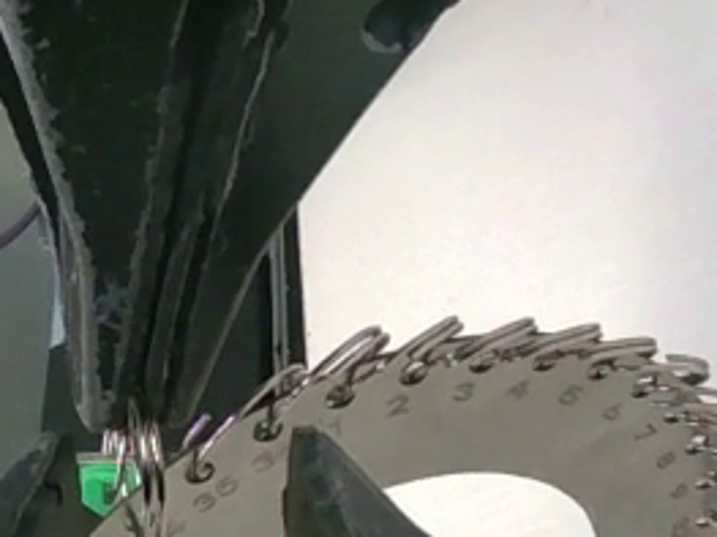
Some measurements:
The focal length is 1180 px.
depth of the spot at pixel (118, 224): 13 cm
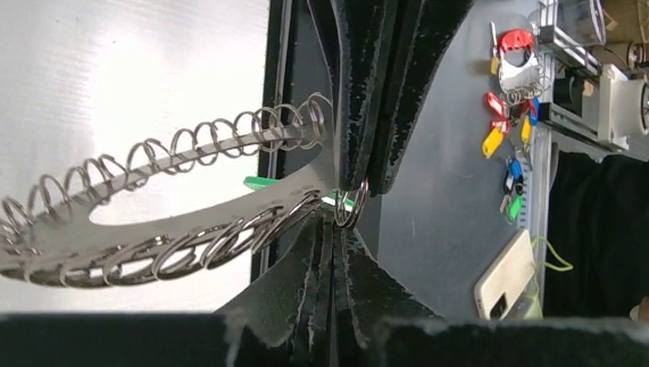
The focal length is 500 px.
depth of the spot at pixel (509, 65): 69 cm
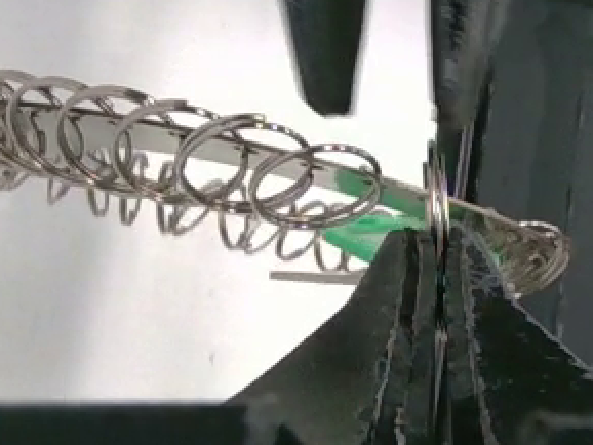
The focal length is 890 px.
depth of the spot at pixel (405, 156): 44 cm
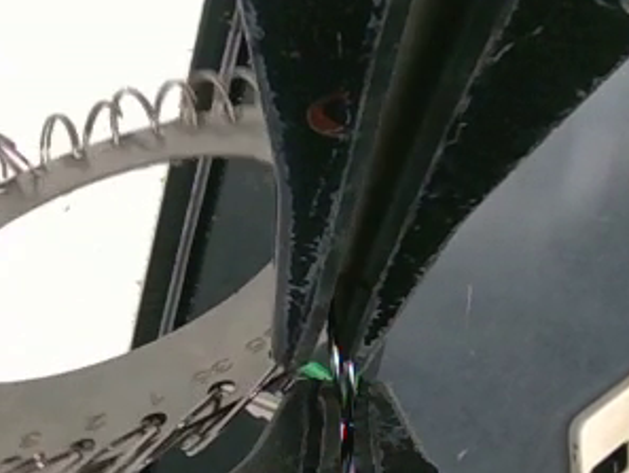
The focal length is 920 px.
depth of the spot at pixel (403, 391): 52 cm
